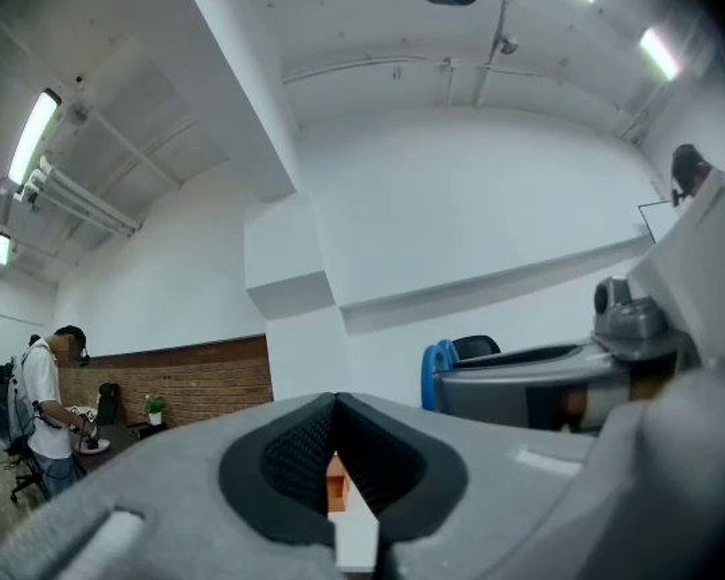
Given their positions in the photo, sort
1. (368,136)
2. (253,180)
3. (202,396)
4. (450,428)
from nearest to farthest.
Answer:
1. (450,428)
2. (253,180)
3. (202,396)
4. (368,136)

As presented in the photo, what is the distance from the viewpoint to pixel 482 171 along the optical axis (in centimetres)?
120.6

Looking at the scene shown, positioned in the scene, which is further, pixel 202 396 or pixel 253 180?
pixel 202 396

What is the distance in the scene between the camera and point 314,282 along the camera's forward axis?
906mm

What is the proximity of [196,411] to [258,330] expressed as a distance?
0.901 meters

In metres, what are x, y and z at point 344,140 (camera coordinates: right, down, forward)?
(-0.108, -1.126, 1.320)

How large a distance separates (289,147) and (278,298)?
0.929 m

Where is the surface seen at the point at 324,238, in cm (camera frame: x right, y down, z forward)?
(-20.6, -28.6, 107.4)

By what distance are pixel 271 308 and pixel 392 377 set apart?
753 millimetres

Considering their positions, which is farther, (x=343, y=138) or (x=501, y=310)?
(x=343, y=138)

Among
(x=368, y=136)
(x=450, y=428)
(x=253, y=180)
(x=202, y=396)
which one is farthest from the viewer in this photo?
(x=368, y=136)

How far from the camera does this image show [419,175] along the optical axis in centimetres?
119.7

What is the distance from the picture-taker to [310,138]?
1347mm

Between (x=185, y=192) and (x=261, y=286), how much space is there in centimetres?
159.1

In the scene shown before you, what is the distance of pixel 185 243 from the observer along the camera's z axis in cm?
123.4

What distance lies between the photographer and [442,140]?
1.291m

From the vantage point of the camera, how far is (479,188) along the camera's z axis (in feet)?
3.821

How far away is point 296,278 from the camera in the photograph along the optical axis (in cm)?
88.0

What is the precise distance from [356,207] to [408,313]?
689 mm

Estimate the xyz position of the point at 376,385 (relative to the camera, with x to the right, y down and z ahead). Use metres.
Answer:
(0.086, 0.531, 1.057)

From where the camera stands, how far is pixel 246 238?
954 millimetres

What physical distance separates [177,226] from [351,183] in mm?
1530
